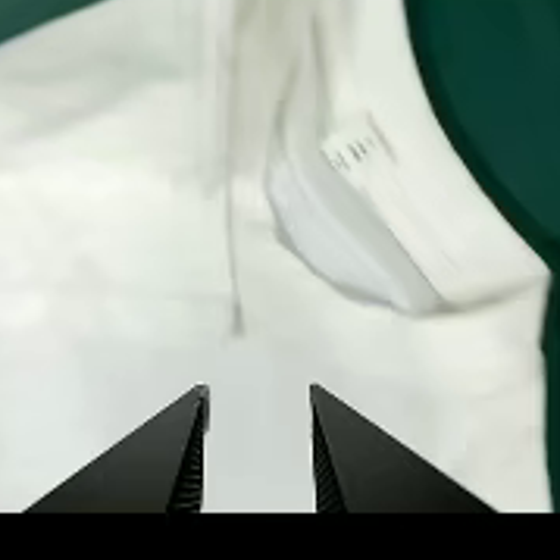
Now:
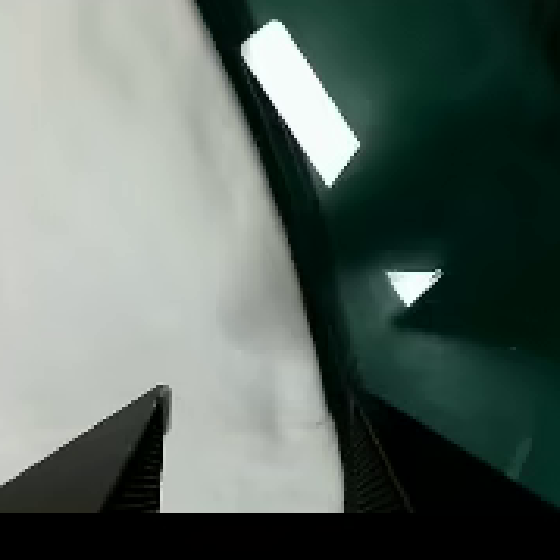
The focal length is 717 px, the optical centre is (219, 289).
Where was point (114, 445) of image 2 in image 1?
on the gripper
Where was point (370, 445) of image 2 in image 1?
on the gripper
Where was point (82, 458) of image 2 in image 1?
on the gripper
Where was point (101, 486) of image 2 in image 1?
on the gripper
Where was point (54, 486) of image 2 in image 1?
on the gripper
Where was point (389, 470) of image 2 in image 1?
on the gripper
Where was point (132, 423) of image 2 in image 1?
on the gripper
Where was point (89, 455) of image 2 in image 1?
on the gripper
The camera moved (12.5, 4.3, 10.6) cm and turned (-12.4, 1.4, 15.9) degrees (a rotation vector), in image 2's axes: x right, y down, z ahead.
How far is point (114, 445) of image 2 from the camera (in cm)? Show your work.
Same point in image 1: it moves with the camera, so can't triangulate
Depth ~ 15.6 cm
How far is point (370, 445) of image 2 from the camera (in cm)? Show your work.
Same point in image 1: it moves with the camera, so can't triangulate
Depth ~ 16.8 cm
